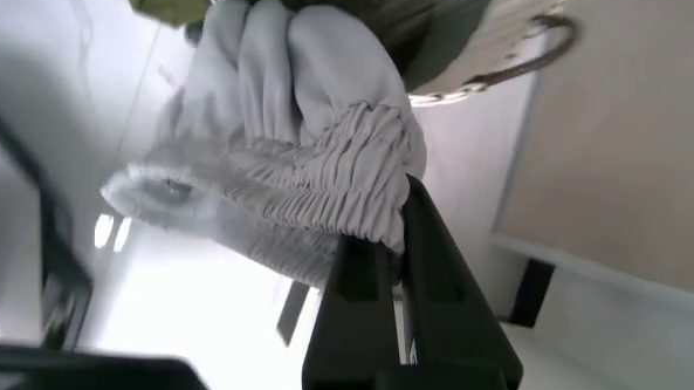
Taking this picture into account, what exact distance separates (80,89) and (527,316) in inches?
51.48

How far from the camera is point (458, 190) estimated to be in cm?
104.9

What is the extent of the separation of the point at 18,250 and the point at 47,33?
0.373m

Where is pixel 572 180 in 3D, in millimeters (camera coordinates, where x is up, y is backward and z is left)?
(37, -963, -588)

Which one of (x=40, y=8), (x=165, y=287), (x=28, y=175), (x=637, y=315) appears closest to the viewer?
(x=28, y=175)

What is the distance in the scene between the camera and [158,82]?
2.264 ft

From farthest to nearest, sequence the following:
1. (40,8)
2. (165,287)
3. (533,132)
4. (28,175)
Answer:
1. (533,132)
2. (165,287)
3. (40,8)
4. (28,175)

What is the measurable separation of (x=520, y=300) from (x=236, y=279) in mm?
919

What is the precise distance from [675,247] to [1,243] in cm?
114.5

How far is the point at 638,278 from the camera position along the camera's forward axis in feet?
2.653

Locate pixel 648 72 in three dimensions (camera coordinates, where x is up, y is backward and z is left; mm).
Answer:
(291, -867, -715)

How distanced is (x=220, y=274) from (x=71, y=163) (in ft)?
1.112

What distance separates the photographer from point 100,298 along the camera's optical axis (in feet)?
2.348

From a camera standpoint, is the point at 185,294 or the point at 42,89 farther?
the point at 185,294

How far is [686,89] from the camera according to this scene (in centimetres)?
80.4

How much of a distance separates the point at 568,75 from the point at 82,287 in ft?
3.865

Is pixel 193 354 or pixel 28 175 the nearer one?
pixel 28 175

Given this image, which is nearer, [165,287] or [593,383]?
[165,287]

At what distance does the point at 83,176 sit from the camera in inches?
26.32

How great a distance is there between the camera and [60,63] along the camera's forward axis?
0.624 meters

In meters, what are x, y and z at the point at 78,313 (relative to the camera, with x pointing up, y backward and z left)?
(-0.156, -0.499, 0.352)

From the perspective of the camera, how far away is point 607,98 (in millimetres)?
927

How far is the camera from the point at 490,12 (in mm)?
587
